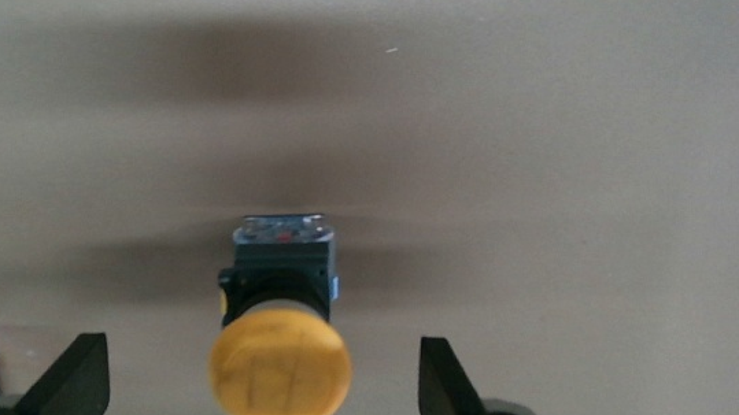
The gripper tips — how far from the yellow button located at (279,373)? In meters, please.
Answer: 0.025 meters
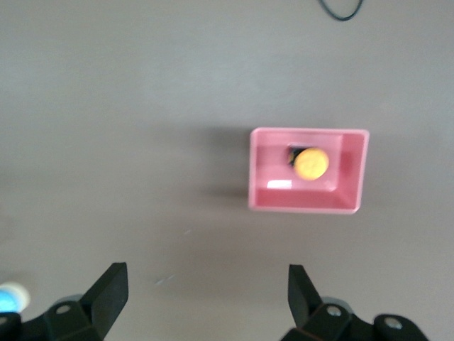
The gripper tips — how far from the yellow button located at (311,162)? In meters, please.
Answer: 0.219 meters
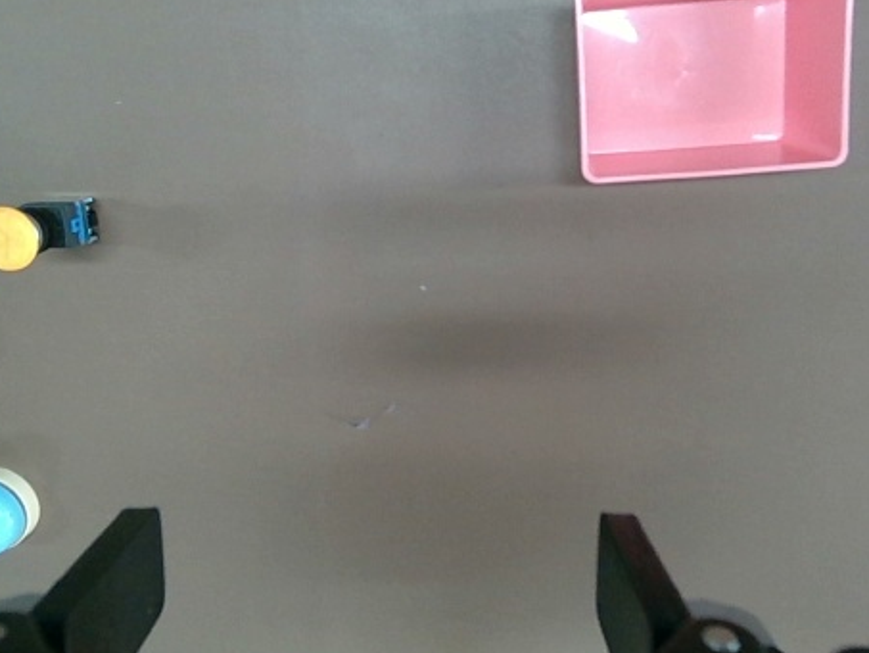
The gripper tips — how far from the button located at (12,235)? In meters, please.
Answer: 0.375 meters
